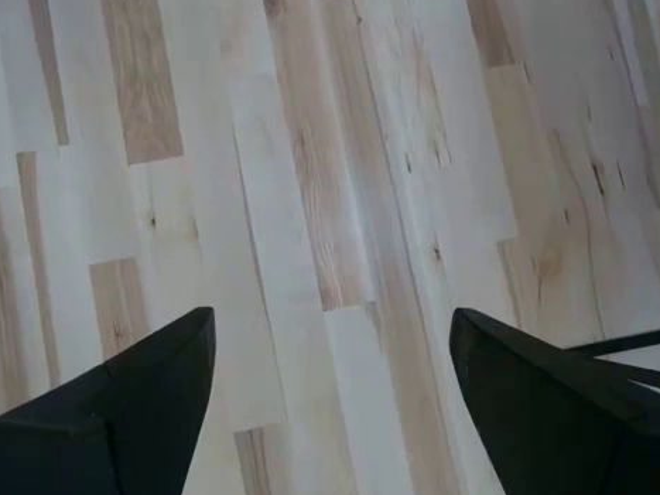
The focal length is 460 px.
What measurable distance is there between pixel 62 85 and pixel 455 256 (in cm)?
35.6

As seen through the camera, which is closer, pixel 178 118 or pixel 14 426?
pixel 14 426

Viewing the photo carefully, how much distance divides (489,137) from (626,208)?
13.4 centimetres

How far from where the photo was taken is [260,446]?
353 millimetres

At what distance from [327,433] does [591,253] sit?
270mm

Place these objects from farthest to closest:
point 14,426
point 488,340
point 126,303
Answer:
point 126,303, point 488,340, point 14,426

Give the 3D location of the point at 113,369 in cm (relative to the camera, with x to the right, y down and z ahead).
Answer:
(-3.4, 1.9, 6.9)

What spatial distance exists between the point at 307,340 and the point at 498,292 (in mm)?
164

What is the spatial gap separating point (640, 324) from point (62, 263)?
0.48m

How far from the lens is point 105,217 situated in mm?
353

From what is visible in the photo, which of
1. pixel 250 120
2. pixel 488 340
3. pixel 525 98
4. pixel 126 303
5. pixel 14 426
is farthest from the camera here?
pixel 525 98

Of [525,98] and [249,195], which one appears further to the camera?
[525,98]

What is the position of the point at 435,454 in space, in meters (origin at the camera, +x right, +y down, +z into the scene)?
(0.084, 0.167, 0.371)

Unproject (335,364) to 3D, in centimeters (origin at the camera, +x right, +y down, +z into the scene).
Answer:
(0.3, 9.4, 36.7)

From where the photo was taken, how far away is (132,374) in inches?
2.66

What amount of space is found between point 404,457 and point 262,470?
0.11 m

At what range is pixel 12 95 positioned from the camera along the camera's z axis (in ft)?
1.15

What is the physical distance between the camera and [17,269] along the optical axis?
34.0 cm

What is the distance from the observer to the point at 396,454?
1.204 feet

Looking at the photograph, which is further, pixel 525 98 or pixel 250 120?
pixel 525 98

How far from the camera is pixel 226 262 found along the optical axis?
364 mm

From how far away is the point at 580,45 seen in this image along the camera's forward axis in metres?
0.42

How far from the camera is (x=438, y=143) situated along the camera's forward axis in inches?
15.64
